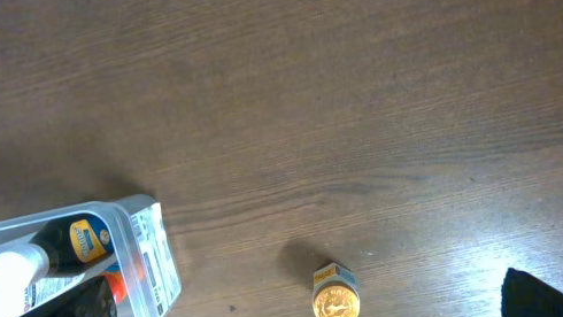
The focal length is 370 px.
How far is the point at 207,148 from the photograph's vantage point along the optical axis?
362mm

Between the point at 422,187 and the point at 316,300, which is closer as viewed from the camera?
the point at 316,300

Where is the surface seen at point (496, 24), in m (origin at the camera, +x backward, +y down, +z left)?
(-0.328, -0.121, -0.195)

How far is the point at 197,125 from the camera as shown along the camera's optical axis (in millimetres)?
361

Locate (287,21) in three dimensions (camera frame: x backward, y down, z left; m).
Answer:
(-0.345, -0.127, -0.006)

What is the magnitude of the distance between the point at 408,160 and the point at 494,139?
0.081 metres

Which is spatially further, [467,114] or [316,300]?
[467,114]

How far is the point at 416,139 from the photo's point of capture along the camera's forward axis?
343 mm

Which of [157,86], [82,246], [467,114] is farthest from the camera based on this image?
[157,86]

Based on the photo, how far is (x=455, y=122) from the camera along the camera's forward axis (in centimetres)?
33.9

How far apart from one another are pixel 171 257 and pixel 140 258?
0.077 m

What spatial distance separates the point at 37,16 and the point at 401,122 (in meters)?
0.364

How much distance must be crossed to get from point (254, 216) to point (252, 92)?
119 mm

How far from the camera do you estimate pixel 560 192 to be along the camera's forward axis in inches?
13.22

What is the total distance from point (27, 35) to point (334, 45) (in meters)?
0.299

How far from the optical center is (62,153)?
376 mm

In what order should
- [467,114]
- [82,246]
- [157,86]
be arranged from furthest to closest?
[157,86] → [467,114] → [82,246]

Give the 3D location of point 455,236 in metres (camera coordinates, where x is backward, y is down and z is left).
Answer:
(-0.348, 0.074, -0.166)

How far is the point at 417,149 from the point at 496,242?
11.8 cm

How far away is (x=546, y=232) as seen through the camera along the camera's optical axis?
1.116 ft

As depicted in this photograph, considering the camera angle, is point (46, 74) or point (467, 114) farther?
point (46, 74)

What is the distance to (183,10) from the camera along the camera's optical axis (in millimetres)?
353

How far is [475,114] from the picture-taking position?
1.104 feet
